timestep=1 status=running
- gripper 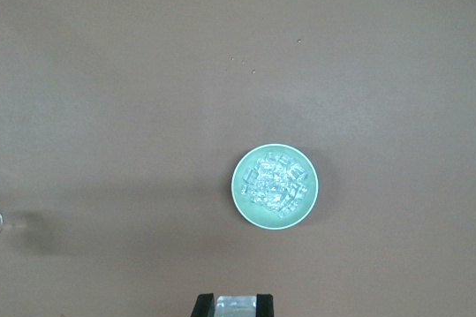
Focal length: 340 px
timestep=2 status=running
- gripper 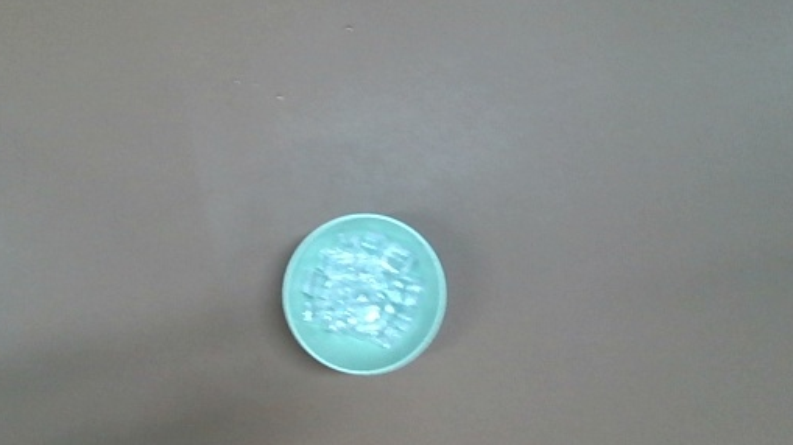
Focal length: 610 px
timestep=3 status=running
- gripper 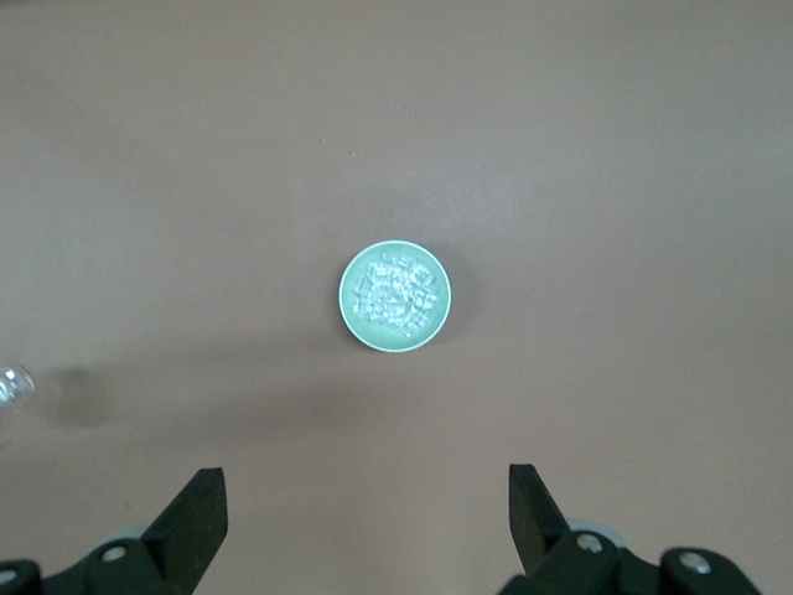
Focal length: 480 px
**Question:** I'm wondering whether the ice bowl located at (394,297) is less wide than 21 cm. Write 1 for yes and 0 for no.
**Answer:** 1

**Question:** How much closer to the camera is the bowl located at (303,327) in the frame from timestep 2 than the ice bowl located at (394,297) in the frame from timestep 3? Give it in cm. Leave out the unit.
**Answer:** 8.7

